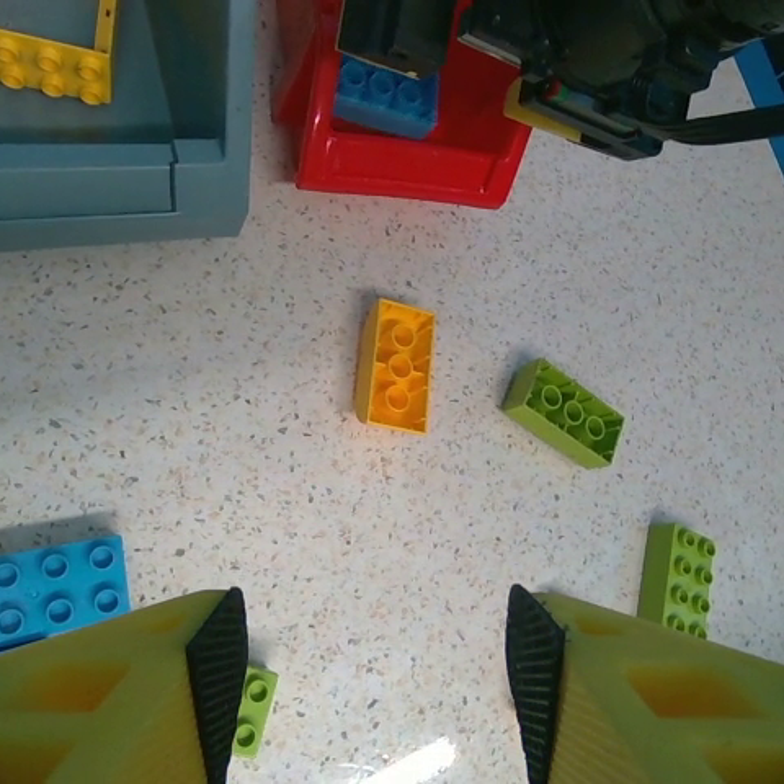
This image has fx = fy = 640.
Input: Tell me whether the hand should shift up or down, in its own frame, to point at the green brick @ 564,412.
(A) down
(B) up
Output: (A)
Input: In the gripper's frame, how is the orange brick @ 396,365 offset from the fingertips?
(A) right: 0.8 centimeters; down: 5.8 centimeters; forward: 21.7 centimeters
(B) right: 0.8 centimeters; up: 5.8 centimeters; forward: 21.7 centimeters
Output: (A)
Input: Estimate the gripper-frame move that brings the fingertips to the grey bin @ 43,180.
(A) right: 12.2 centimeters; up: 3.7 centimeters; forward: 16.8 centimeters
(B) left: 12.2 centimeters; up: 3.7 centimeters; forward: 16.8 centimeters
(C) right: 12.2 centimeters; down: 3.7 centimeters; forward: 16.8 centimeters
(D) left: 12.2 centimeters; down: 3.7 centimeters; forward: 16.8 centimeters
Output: (B)
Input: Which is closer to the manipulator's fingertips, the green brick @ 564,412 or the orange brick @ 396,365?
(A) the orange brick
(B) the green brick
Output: (A)
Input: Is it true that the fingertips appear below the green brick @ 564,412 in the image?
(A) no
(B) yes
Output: (B)
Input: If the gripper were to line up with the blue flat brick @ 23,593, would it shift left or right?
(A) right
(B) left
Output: (B)
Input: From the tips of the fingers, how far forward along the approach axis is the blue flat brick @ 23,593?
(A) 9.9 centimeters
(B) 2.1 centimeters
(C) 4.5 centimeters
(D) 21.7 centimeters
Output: (A)
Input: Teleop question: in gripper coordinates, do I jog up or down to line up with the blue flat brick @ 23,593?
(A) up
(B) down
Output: (B)
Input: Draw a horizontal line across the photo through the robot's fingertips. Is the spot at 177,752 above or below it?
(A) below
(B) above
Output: (A)
